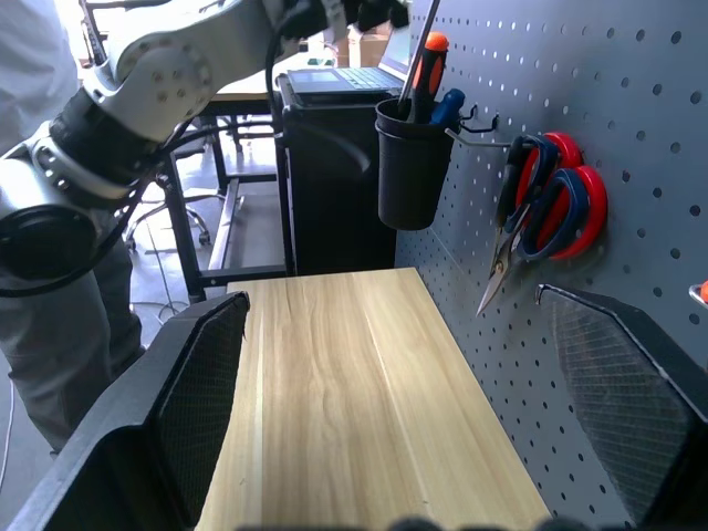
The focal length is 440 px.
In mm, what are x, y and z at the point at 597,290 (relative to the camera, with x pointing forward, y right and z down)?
(271, 156, 15)

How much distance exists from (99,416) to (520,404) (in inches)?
15.29

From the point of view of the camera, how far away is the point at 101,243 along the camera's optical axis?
1.006 feet

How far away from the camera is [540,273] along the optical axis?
0.334 meters

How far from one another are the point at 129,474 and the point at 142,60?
0.245 meters

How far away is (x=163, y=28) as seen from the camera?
239 mm

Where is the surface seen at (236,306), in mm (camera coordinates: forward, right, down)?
(98, -26, 9)

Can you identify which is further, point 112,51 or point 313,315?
point 313,315

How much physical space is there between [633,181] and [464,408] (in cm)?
28.6

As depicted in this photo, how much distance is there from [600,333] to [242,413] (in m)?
0.420

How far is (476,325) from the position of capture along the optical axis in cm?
47.0

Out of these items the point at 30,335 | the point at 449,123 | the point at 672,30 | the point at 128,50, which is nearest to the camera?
the point at 672,30

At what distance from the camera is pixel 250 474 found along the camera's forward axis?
0.386m

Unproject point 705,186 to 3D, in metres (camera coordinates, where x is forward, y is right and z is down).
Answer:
(0.198, 0.163, -0.037)

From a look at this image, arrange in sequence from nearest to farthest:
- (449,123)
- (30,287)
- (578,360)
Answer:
(578,360) → (30,287) → (449,123)

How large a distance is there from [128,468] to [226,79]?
9.88 inches

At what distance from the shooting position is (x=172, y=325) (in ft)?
0.264

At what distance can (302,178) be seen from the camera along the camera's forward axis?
31.87 inches

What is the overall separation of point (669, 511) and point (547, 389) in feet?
0.982

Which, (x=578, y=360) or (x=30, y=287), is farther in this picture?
(x=30, y=287)

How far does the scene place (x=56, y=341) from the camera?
0.803m

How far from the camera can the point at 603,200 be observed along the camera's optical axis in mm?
258

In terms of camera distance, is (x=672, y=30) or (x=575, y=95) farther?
(x=575, y=95)
